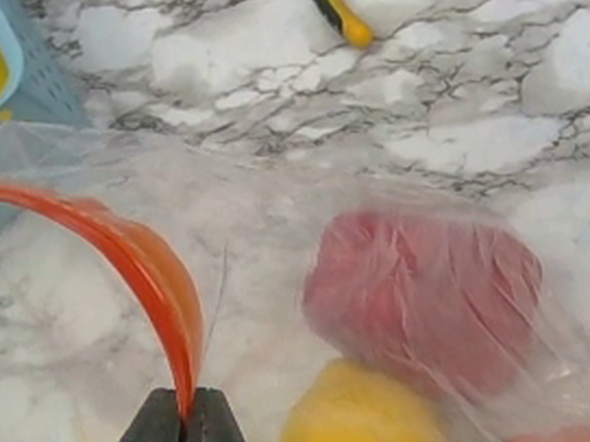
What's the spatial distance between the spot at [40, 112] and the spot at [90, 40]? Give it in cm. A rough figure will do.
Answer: The straight-line distance between the spot at [40, 112] and the spot at [90, 40] is 9 cm.
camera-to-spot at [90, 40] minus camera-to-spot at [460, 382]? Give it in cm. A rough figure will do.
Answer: The difference in camera distance, the spot at [90, 40] minus the spot at [460, 382], is 16 cm.
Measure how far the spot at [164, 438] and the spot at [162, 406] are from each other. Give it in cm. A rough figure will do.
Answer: The estimated distance from the spot at [162, 406] to the spot at [164, 438] is 2 cm.
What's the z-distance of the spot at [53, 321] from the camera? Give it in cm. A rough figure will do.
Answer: From the viewpoint of this photo, the spot at [53, 321] is 45 cm away.
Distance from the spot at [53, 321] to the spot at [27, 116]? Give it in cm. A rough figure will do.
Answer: Taking depth into account, the spot at [27, 116] and the spot at [53, 321] are 11 cm apart.
